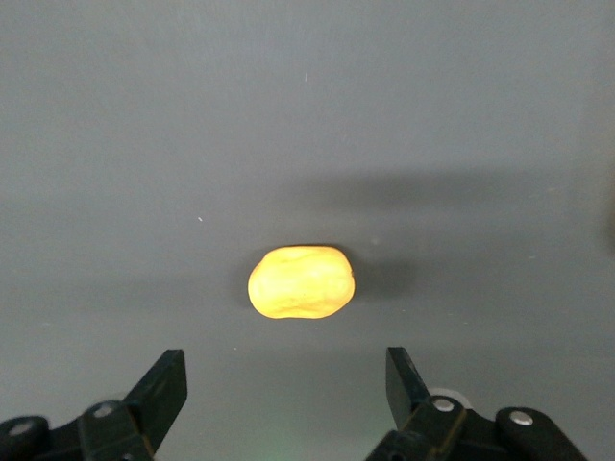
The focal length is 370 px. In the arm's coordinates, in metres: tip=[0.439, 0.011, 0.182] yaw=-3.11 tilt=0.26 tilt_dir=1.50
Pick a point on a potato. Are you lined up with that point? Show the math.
Potato: at (301, 281)
Spot straight below the gripper: (304, 232)
Error right in the picture ≈ -0.001 m
Error up in the picture ≈ -0.023 m
Picture right, in the arm's axes = (cos(yaw), sin(yaw)) = (cos(-3.11), sin(-3.11)) = (-1.000, -0.032)
Picture up, in the arm's axes = (-sin(yaw), cos(yaw)) = (0.032, -1.000)
Move = error right × picture right + error up × picture up = -0.001 × (-1.000, -0.032) + (-0.023) × (0.032, -1.000) = (0.000, 0.023) m
Goal = tip + move = (0.439, 0.011) + (0.000, 0.023) = (0.439, 0.034) m
Length of the move = √(0.000² + 0.023²) = 0.023 m
Lined up (within 0.02 m)? 0.023 ≥ 0.02, so no
